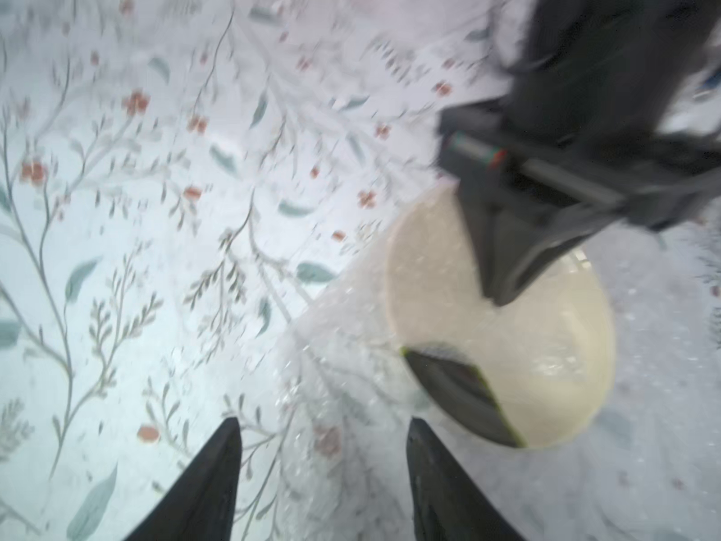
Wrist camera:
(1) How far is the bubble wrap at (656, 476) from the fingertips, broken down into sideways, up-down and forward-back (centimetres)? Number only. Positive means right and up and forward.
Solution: (+20, -10, +5)
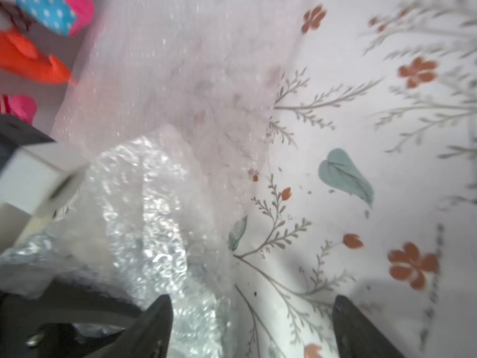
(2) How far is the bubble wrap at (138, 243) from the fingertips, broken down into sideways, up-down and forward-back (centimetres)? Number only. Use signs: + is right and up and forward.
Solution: (-6, +1, +3)
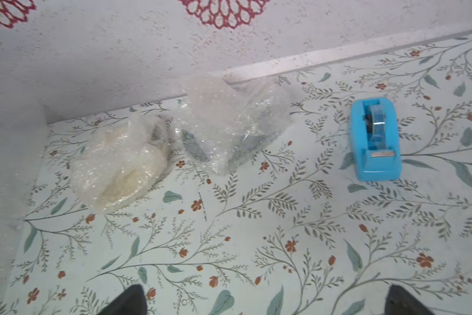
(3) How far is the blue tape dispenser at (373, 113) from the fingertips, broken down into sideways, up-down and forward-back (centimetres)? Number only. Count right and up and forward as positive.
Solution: (+13, +0, +23)
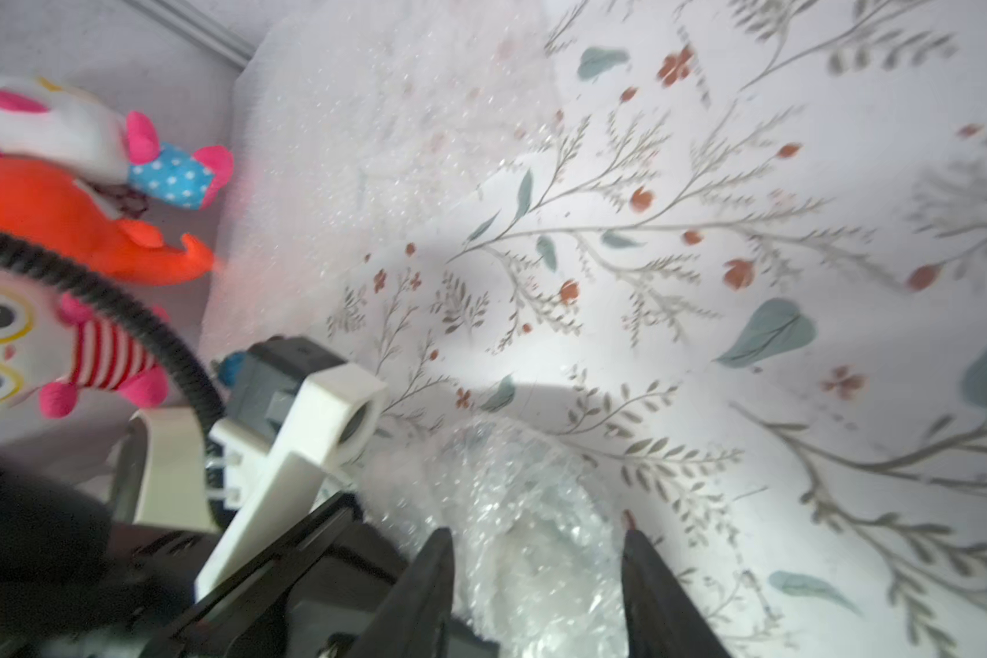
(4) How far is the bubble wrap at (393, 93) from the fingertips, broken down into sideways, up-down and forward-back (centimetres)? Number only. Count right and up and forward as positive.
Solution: (-13, +11, +32)
